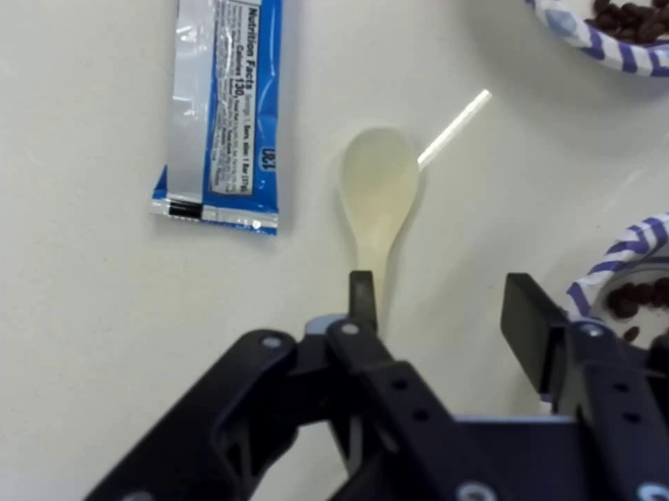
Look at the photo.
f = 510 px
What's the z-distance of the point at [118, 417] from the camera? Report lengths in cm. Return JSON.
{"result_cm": 21.4}
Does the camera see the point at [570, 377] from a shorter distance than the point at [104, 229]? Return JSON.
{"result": true}
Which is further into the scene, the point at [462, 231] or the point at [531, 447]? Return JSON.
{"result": "point at [462, 231]"}
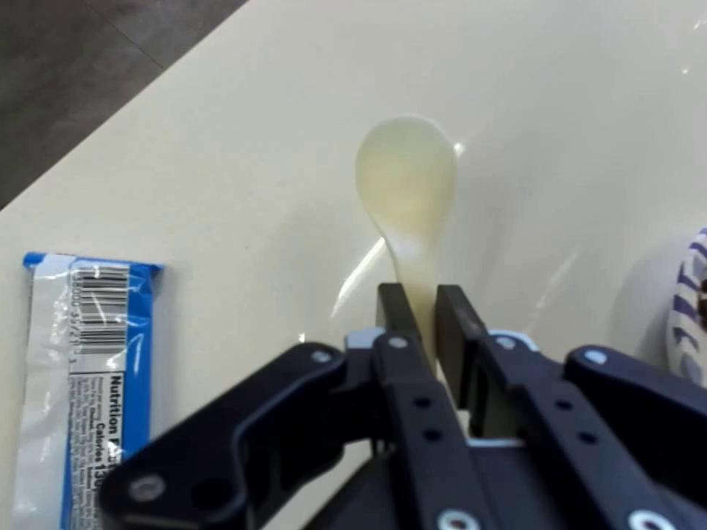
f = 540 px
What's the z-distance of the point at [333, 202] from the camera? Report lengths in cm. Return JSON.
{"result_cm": 25.0}
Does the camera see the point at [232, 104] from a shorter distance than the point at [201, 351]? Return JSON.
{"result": false}
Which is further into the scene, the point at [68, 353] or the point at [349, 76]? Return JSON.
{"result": "point at [349, 76]"}
